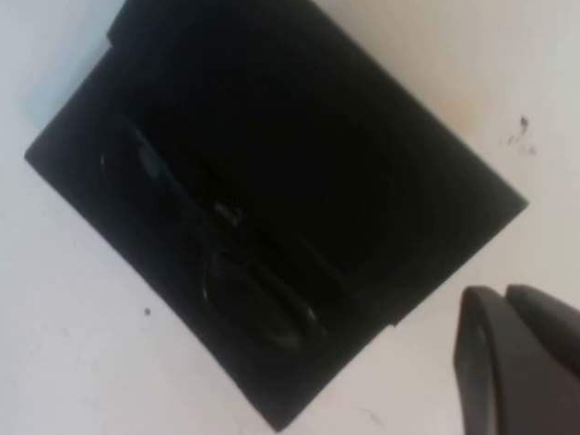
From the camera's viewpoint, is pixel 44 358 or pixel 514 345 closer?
pixel 514 345

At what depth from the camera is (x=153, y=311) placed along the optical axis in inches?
11.13

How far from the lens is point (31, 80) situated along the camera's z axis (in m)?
0.327

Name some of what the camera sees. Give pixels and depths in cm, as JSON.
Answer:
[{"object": "case", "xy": [366, 153], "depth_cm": 23.8}]

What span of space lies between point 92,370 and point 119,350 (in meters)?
0.019

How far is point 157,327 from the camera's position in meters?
0.282

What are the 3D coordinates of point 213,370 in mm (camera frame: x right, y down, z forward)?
(-38, 75, 275)

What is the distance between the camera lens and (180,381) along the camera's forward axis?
278 mm

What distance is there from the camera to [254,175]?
24.9cm

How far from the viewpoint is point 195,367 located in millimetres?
277

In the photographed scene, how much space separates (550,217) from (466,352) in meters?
0.163

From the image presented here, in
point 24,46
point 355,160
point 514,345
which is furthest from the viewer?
point 24,46

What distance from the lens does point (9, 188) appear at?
32.4cm

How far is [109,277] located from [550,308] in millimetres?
236

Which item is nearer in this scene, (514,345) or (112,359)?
(514,345)

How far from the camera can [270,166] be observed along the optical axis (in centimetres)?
24.7

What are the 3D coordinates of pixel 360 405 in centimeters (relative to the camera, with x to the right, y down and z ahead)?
(3.3, 8.8, 26.0)
